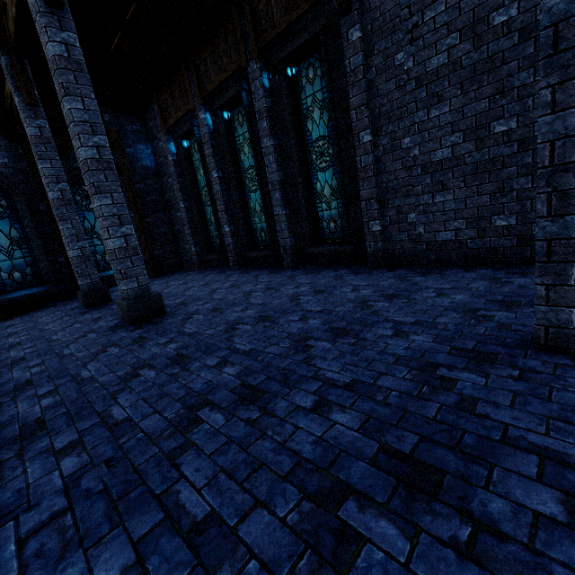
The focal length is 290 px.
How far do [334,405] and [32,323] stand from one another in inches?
358

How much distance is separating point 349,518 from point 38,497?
2072 mm

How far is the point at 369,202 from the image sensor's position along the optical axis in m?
6.66

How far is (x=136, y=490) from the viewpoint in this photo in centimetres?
185

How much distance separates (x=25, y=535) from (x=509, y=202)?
6.97 meters

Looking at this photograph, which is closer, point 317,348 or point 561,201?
point 561,201

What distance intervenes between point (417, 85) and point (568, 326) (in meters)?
5.13

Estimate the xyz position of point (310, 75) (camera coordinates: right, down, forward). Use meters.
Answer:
(0.58, -5.40, 7.31)

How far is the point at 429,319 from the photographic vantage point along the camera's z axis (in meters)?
3.58

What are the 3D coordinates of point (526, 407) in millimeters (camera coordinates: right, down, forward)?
(1615, 812, 1946)

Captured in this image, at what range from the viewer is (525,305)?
3469 mm

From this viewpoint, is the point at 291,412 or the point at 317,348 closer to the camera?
the point at 291,412

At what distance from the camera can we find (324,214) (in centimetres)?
821

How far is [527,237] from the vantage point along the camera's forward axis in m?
4.95

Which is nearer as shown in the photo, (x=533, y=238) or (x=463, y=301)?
(x=463, y=301)

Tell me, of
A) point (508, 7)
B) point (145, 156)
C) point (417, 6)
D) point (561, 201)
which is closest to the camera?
point (561, 201)

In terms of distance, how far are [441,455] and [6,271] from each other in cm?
1399

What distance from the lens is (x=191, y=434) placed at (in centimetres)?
228

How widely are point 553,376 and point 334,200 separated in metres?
6.49

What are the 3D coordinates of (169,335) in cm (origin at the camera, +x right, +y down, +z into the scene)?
(-196, 80, 476)

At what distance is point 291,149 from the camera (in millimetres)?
8078

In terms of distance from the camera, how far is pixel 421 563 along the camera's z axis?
1222 millimetres

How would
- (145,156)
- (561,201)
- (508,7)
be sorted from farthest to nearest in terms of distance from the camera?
(145,156) → (508,7) → (561,201)
